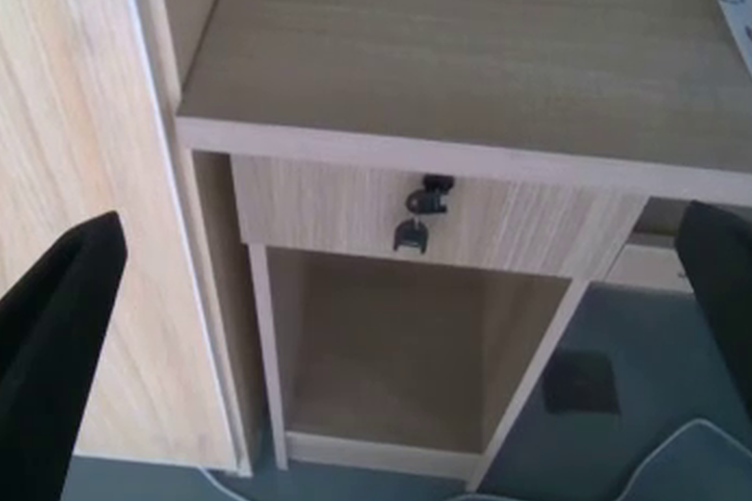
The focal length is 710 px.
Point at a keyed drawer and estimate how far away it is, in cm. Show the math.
Location: (532, 228)
Opposite edges: (239, 199), (625, 237)
Size in the image = √((625 - 239)² + (237 - 199)²) = 388 px
Physical size ≈ 28.7 cm
Depth = focal length · physical size / size in the image = 710 · 28.7 / 388 = 52.5 cm
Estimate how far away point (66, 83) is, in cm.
44.5
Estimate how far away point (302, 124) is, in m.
0.453
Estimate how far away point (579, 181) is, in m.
0.454
